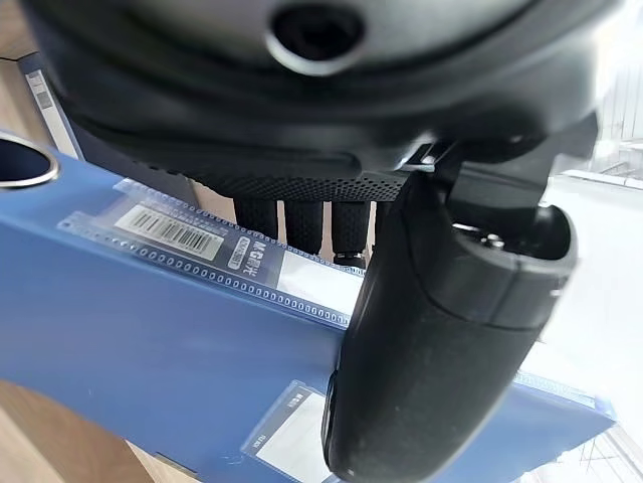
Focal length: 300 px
how far the surface at (372, 85) from the surface at (341, 371)
A rough figure will do.
7 centimeters
depth of the surface at (540, 34)
A rough figure will do.
4 centimeters
Estimate the distance that separates the surface at (189, 334) and the surface at (256, 373). A rough figure will do.
3 centimeters
